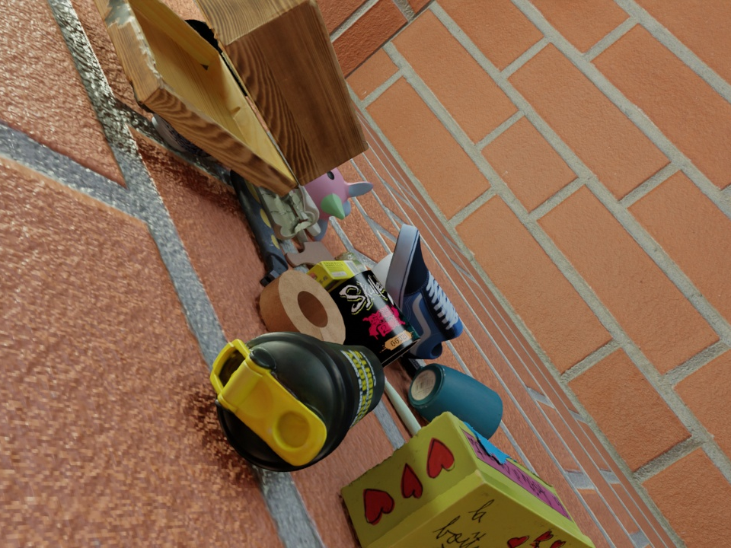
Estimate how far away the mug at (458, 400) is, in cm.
91.2
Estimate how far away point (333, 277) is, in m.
0.887
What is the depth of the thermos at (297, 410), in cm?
54.7
